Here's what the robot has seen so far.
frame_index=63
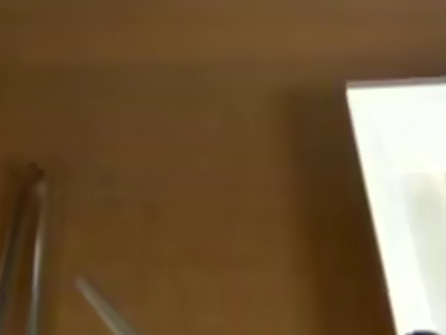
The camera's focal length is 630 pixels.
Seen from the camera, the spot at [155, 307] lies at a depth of 376 millimeters.
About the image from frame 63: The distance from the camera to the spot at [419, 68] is 474 millimeters.
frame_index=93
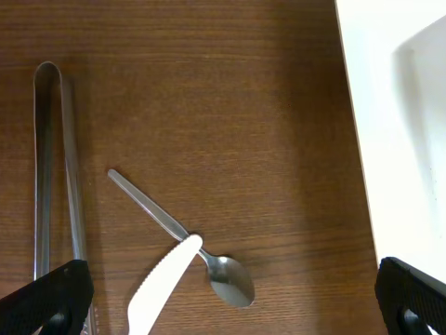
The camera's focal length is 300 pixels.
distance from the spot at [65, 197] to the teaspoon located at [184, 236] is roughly 93 millimeters
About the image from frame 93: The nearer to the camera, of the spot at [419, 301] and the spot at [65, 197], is the spot at [419, 301].
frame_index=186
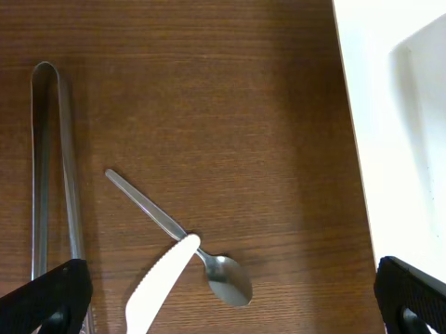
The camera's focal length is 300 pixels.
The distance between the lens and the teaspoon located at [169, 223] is 227 millimeters.
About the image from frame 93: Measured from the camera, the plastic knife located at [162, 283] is 220 millimeters away.
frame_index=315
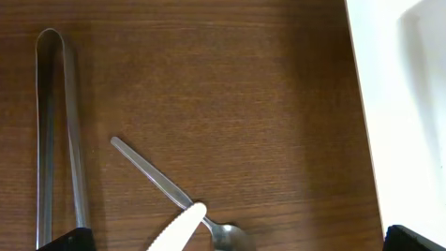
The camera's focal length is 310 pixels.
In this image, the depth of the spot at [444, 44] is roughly 216 millimeters.
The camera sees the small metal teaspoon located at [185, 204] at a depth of 224 millimeters.
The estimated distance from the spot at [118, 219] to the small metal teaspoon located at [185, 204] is 49 millimeters.
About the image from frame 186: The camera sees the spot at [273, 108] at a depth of 237 millimeters.
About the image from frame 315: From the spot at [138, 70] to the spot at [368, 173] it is 195 millimeters.
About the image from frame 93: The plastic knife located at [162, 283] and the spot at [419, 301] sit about 182 millimeters from each other.
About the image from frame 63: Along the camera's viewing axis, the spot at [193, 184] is 422 millimeters out.
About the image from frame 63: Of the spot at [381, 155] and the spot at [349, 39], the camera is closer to the spot at [381, 155].
